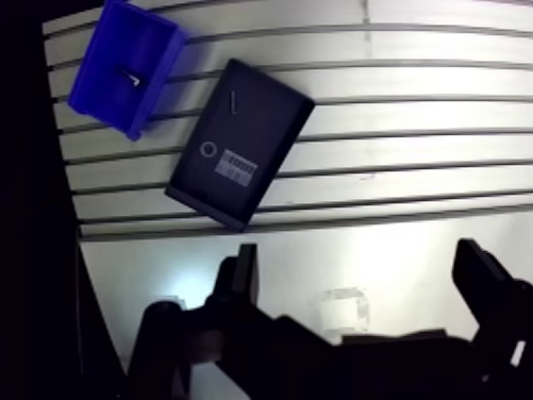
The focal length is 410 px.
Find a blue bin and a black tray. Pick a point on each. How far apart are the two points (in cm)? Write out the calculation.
Blue bin: at (125, 66), depth: about 51.8 cm
Black tray: at (240, 144), depth: about 55.4 cm
Difference in the image plane: about 19.8 cm
Depth difference = 55.4 - 51.8 = 3.6 cm
Distance = sqrt(difference in the image plane^2 + depth difference^2) = sqrt(19.8^2 + 3.6^2) = 20.1 cm
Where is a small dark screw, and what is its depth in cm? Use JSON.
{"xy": [233, 104], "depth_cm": 53.3}
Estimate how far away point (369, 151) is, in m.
0.56
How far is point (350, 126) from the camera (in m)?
0.55
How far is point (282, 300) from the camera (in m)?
0.65
